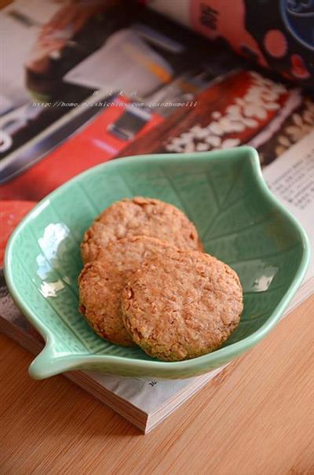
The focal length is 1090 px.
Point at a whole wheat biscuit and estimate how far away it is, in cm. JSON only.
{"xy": [182, 304], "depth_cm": 51.9}
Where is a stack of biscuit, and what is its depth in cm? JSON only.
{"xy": [155, 283], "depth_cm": 52.3}
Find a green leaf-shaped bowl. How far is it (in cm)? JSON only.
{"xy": [221, 234], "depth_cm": 58.6}
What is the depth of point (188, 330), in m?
0.512
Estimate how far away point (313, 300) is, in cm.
59.4
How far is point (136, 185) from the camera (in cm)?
59.9
